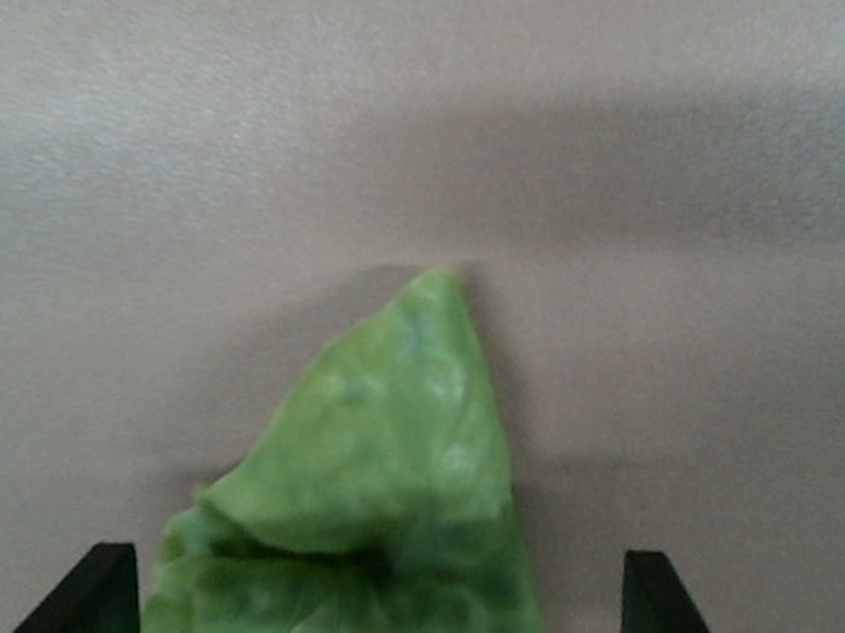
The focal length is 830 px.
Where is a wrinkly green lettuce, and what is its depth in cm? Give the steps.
Position in the image: (345, 597)
Edges: (168, 524), (519, 524)
Span in the image = 519 - 168 = 351 px
Physical span ≈ 7.4 cm
Distance from the camera = focal length × physical span / span in the image = 830 × 7.4 / 351 = 17.5 cm
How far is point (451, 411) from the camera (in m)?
0.158
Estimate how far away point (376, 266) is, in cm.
17.2
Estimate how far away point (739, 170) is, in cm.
16.6
